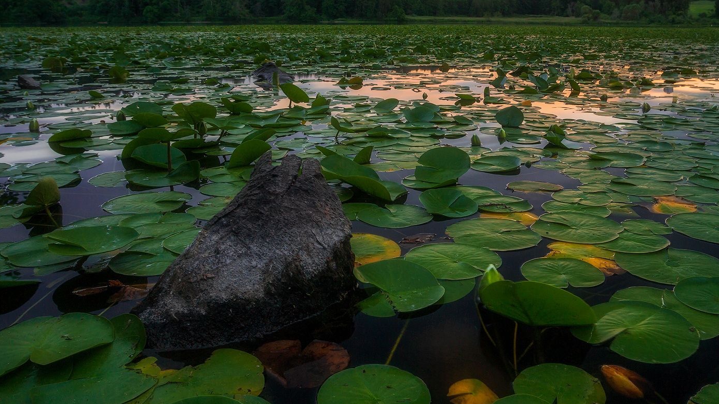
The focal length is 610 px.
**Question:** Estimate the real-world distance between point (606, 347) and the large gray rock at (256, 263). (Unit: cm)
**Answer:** 66.3

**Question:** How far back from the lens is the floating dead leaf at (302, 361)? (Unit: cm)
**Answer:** 105.1

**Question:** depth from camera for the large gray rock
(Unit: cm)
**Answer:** 116.6

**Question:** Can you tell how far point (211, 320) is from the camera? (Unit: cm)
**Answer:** 108.9

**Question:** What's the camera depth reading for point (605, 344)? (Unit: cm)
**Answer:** 108.7

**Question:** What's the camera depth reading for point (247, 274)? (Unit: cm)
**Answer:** 114.7

